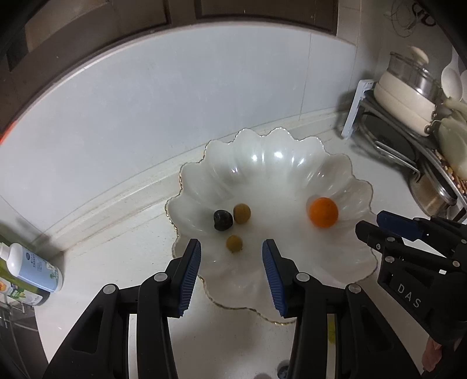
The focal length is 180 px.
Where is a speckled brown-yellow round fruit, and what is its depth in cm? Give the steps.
Position in the image: (242, 212)
Endpoints: (242, 203), (242, 224)
Apparent size = 224 - 203 = 21 px
Real size ≈ 3.0 cm
Distance from the camera = focal length * real size / apparent size = 180 * 3.0 / 21 = 25.7 cm
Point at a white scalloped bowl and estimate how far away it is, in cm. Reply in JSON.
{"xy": [274, 173], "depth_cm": 30.3}
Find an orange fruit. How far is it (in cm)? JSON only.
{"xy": [323, 212], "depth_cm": 22.8}
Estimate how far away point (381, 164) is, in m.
0.33
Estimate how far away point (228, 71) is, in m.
0.20
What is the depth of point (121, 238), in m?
0.26
